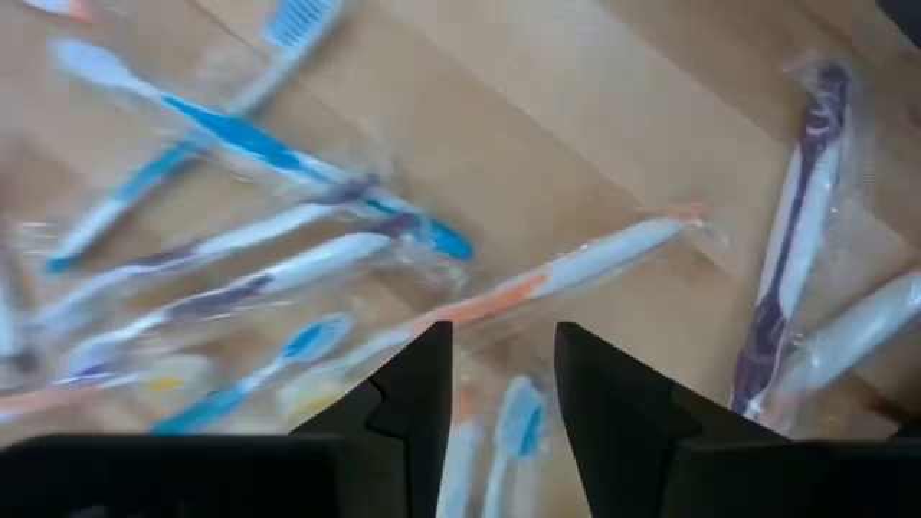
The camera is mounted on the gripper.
How far do I shift left or right to line up with the orange-handled toothbrush seen at 576,272? In meters, please.
Answer: 0.033 m to the right
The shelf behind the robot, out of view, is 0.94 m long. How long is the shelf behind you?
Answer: 0.94 m
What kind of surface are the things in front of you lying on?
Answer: They are lying on a light brown surface that looks like wood.
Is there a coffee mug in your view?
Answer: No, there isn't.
Tell me whether the jaws would still fall short of the orange-handled toothbrush seen at 576,272 once pushed 0.05 m along their axis.
Answer: yes
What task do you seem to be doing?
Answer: I seem to be picking up wrapped toothbrushes that are scattered about.
